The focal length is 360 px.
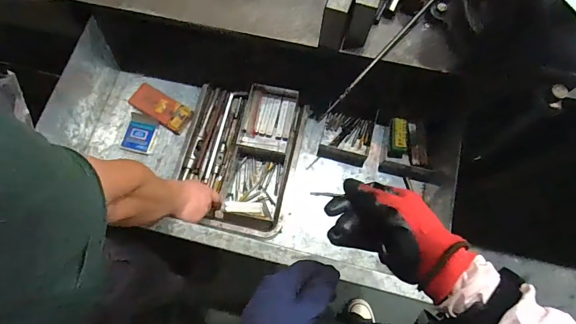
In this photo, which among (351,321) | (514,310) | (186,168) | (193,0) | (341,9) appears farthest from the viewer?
(351,321)

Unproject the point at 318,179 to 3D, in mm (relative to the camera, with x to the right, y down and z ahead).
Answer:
(67, 39, 802)

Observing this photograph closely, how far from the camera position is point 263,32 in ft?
2.234

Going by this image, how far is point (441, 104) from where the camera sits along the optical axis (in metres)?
0.780

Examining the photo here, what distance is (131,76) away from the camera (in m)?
0.874

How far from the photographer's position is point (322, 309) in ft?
1.265

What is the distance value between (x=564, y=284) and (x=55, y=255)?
1.550 metres

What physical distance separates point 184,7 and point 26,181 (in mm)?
568

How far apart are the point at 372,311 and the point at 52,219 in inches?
44.85

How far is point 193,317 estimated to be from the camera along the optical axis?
50.89 inches

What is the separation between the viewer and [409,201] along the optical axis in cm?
36.5

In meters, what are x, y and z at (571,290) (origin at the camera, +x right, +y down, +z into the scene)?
(0.983, 0.446, 1.269)

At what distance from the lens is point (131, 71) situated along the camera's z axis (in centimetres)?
87.8

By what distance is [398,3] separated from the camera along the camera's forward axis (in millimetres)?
682

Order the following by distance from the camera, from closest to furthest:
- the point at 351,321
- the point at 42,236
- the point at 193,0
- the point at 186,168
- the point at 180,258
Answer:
the point at 42,236 < the point at 193,0 < the point at 186,168 < the point at 351,321 < the point at 180,258

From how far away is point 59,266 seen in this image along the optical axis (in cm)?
25.2

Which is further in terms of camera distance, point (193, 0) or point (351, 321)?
point (351, 321)

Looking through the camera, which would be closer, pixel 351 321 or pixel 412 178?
pixel 412 178

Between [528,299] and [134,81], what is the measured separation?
2.825 feet

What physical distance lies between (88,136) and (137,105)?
0.423 feet

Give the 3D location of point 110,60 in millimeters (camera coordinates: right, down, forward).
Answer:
(-415, -238, 832)

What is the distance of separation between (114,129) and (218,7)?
1.227 feet

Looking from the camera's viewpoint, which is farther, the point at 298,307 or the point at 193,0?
the point at 193,0
